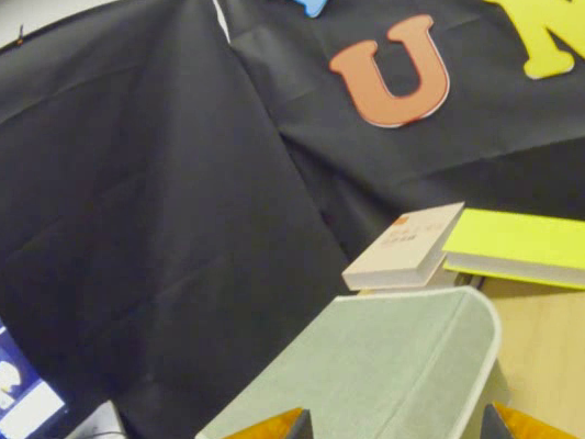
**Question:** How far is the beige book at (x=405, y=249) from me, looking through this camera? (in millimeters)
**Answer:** 580

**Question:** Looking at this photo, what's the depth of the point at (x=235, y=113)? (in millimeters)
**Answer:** 1140

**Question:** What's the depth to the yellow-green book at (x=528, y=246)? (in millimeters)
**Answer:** 452

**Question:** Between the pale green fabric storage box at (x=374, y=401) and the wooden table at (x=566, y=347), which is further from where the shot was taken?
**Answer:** wooden table

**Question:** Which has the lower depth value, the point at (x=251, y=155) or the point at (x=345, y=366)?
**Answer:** point at (x=345, y=366)

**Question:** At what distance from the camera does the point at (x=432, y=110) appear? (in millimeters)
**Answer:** 799

